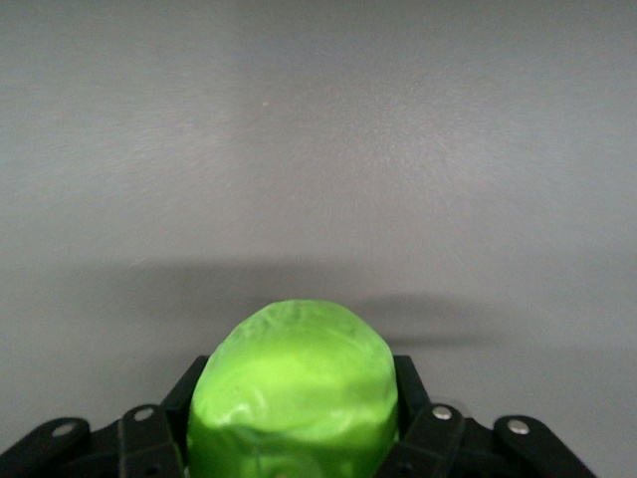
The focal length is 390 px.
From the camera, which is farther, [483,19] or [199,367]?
[483,19]

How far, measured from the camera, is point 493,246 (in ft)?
0.662

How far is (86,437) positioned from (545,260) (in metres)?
0.211

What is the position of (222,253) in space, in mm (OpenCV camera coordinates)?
(-55, 7, 214)

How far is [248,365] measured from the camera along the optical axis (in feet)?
0.336

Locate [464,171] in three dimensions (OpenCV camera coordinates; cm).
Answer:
(7.4, -3.6, 19.9)

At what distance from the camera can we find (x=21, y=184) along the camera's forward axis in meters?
0.219

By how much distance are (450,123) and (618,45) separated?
0.088m

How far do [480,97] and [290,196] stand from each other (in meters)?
0.110

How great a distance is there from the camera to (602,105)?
19.1cm

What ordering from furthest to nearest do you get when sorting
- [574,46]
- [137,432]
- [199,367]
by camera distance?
[574,46], [199,367], [137,432]

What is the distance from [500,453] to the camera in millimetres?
100

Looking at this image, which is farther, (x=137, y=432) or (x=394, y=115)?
(x=394, y=115)

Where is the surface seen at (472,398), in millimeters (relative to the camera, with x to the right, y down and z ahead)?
(83, 87, 210)

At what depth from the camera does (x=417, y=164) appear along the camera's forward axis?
20.1 cm

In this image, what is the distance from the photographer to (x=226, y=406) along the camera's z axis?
0.320ft

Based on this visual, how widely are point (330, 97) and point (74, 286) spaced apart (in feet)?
0.596

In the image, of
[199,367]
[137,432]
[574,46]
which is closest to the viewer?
[137,432]

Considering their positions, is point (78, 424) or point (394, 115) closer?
point (78, 424)

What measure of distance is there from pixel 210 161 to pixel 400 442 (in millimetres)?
169

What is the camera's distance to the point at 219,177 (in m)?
0.210

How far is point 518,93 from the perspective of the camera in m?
0.194

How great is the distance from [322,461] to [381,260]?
0.407 ft
